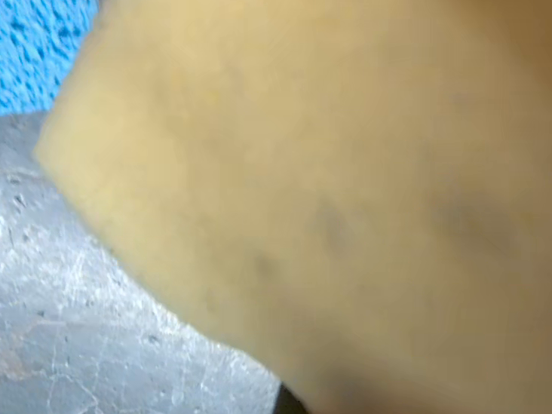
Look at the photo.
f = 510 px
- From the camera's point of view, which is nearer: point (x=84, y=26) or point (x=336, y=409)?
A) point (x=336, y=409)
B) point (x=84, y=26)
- A)
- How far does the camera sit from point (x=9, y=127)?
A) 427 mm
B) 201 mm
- B)
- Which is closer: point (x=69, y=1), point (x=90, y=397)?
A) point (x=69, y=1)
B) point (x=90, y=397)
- A)
